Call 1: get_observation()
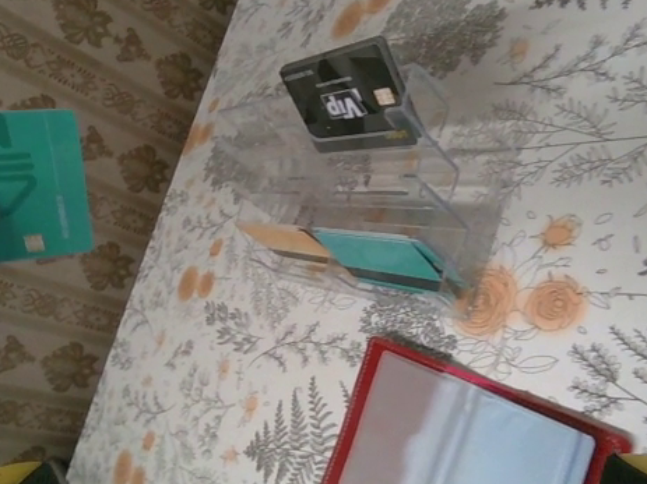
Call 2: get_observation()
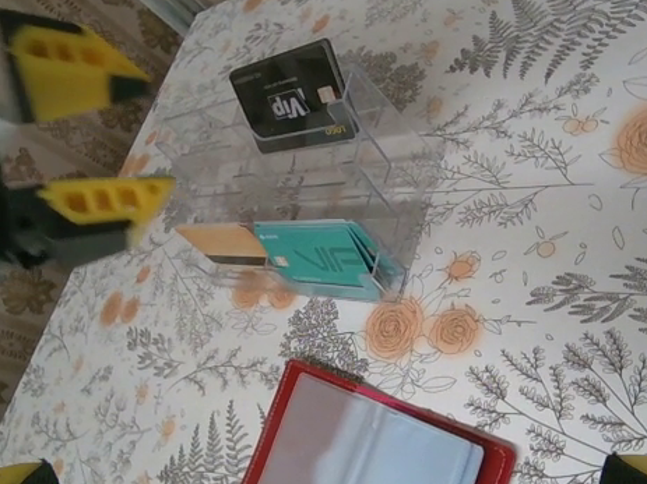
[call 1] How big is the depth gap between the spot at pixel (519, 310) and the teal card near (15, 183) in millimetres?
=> It's 40 mm deeper.
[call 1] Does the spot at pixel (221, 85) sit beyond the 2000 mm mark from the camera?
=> No
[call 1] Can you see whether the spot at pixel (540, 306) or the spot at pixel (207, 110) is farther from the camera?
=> The spot at pixel (207, 110) is deeper.
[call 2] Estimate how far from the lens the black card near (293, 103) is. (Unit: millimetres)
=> It's 333 mm away.
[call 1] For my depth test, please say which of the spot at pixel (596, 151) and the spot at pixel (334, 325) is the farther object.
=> the spot at pixel (334, 325)
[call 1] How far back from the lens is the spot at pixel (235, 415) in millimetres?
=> Roughly 434 mm.
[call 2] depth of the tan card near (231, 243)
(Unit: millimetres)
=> I'd say 407 mm.
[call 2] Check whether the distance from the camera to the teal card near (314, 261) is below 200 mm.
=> No
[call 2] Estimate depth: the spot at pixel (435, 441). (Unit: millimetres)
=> I'd say 266 mm.
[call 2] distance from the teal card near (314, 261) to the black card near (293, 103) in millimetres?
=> Estimated: 98 mm.
